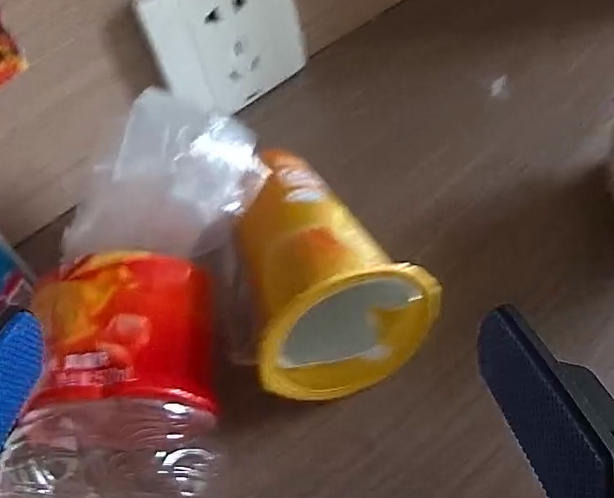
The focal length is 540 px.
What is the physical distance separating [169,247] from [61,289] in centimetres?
4.2

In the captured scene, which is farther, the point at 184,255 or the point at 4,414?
the point at 184,255

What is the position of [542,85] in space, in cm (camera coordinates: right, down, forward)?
(12.9, -8.3, 25.9)

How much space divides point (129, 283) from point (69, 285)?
24 mm

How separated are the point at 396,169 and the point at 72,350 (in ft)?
0.524

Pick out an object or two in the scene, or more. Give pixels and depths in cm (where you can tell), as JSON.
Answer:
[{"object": "yellow cup", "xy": [333, 282], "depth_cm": 14.7}, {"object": "red label", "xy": [127, 333], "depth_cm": 15.9}, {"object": "clear plastic bag", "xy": [168, 161]}]

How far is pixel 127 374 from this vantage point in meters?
0.150

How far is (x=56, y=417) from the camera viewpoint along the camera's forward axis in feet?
0.464

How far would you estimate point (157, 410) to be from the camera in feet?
0.477

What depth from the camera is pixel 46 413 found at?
142mm

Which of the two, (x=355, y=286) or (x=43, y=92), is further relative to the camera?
(x=43, y=92)

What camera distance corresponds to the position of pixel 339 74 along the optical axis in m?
0.298

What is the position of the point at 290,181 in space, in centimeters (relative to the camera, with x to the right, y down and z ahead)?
(-0.6, -2.4, 19.3)

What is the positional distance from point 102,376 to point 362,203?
134 mm

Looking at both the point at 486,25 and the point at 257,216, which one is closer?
the point at 257,216

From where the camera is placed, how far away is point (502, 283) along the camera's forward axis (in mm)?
195

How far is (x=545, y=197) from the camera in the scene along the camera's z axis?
8.45 inches

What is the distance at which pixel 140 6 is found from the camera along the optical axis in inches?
8.59
